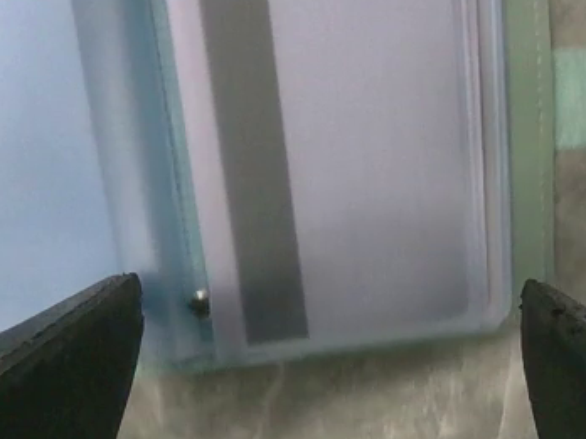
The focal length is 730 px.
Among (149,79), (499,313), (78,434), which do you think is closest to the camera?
(78,434)

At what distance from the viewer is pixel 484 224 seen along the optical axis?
0.152 metres

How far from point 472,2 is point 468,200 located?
0.040m

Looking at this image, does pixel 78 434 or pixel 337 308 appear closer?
pixel 78 434

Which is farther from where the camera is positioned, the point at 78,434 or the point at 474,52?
the point at 474,52

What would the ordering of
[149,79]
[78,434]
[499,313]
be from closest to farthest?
[78,434] → [149,79] → [499,313]

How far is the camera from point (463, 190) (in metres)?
0.149

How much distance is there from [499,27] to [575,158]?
3.7 cm

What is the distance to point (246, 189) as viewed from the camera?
0.147 m

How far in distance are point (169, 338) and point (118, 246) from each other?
0.92 inches

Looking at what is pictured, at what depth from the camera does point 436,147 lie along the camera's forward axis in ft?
0.479

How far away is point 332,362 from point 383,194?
44mm

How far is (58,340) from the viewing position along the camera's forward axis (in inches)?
4.41

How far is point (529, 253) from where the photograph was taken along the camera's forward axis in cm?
16.2

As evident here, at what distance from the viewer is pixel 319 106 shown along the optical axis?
0.470ft

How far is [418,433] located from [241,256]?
6.4 centimetres

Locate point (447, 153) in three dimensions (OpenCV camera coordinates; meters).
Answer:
(0.032, -0.013, 0.146)

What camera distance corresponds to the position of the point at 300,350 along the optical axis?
0.156 m

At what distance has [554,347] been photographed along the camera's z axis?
119 millimetres

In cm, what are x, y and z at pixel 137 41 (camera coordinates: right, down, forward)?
(-2.9, -3.4, 14.0)

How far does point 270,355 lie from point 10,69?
76 millimetres

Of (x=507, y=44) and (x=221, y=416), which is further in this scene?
(x=221, y=416)

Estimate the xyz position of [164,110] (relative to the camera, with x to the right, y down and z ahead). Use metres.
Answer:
(-0.024, -0.021, 0.143)
